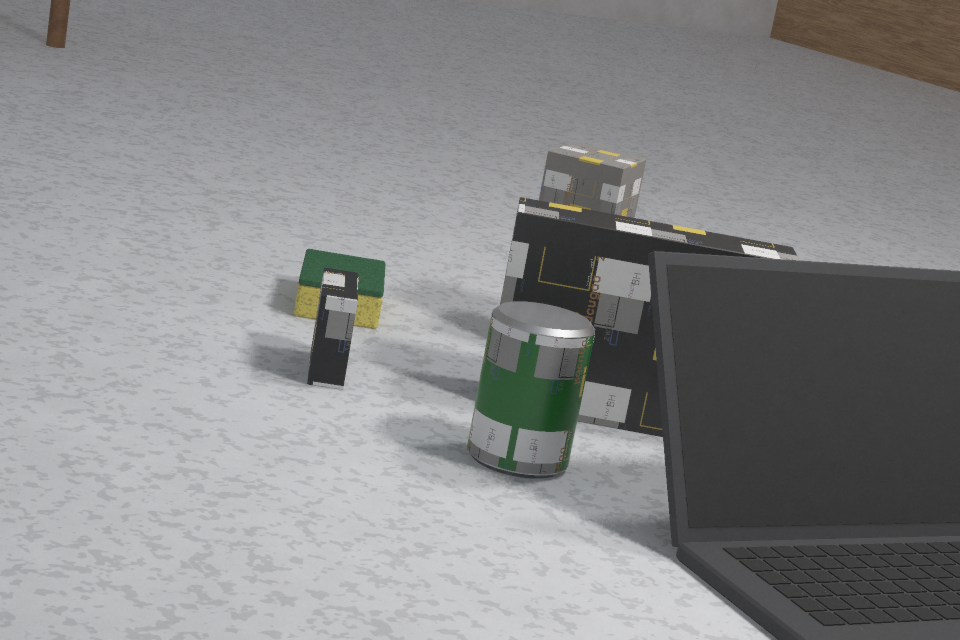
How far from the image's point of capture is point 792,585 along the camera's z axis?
45.06 inches

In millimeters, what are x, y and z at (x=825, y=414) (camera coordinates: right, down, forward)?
(238, 65, 1261)

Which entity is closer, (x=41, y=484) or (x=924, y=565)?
(x=41, y=484)

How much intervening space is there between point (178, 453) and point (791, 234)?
1.31 meters

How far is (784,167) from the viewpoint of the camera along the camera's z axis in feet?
9.50

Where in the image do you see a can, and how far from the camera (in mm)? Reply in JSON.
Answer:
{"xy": [530, 389], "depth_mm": 1266}

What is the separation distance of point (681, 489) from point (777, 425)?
0.303 feet

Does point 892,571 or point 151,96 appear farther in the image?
point 151,96

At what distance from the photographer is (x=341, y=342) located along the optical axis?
4.577ft

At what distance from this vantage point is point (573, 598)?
1097 millimetres

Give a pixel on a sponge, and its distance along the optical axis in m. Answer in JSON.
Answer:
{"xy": [366, 285], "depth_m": 1.584}

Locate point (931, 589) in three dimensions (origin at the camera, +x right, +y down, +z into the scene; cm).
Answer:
(29.1, 17.3, 118.1)

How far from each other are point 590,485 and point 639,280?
18.7cm

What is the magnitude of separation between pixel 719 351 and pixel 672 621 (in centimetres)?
21.6

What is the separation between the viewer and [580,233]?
139.5 cm

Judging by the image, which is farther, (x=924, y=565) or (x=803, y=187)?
(x=803, y=187)

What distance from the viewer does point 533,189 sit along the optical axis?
2.34m

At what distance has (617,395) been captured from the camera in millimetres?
1426

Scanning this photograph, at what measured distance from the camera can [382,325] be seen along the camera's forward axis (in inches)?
63.01
